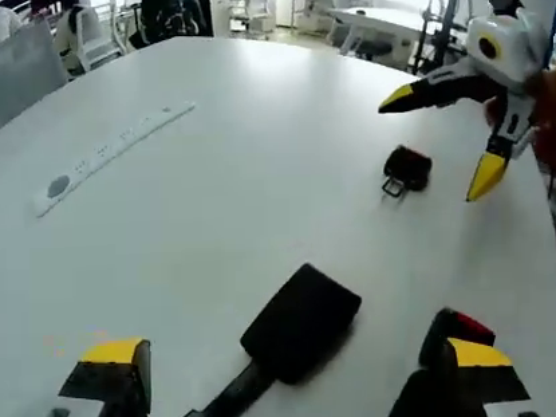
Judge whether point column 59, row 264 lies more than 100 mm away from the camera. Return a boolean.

true

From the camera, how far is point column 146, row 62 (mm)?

646 mm.

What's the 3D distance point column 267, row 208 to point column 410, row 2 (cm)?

They're about 375 cm apart.

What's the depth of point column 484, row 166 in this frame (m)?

Around 0.20 m.

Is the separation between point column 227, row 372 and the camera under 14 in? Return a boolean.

true

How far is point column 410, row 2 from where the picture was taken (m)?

About 2.51 m.

